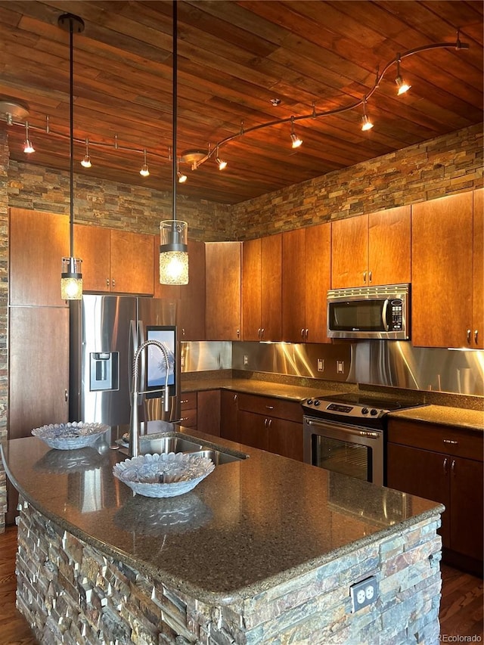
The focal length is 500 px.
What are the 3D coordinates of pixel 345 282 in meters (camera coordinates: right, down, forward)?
(0.89, -0.34, 4.32)

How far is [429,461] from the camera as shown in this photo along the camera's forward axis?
10.9ft

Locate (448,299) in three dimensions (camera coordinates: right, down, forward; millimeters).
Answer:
(1467, -162, 3590)

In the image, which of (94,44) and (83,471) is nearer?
(83,471)

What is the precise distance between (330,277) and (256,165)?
4.08 feet

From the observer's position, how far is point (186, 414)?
500cm

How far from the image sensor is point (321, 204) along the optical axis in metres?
4.98

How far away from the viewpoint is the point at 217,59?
2787 millimetres

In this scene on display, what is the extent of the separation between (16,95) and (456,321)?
3303 mm

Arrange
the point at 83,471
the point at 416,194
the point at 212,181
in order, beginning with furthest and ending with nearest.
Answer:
the point at 212,181 → the point at 416,194 → the point at 83,471

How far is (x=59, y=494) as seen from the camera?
1.89 metres

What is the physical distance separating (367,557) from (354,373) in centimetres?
319

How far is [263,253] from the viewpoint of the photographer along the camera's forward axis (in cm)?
517

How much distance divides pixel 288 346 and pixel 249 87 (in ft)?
9.36

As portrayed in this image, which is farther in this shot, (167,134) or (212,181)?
(212,181)

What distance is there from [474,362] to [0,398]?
3.62 meters

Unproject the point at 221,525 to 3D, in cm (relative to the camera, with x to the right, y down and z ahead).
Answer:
(-6, 64, 158)

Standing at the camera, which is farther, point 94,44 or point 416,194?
point 416,194

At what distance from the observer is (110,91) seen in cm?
317

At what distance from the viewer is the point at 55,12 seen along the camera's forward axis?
2.37 meters

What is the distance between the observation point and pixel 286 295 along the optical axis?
4.89 m

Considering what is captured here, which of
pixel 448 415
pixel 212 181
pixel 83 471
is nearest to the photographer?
pixel 83 471

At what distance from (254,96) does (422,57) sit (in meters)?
1.03
